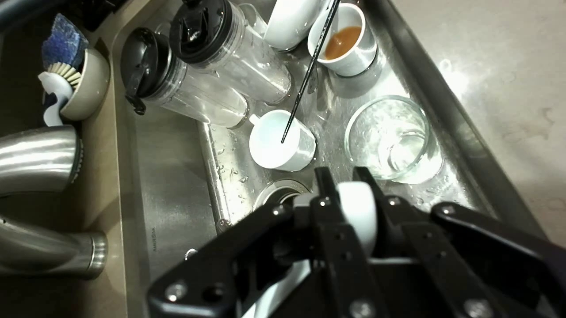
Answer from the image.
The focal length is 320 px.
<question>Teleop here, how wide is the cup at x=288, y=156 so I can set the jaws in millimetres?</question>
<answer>about 100 mm</answer>
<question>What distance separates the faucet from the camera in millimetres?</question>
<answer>about 350 mm</answer>
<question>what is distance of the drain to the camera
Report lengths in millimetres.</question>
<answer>about 519 mm</answer>
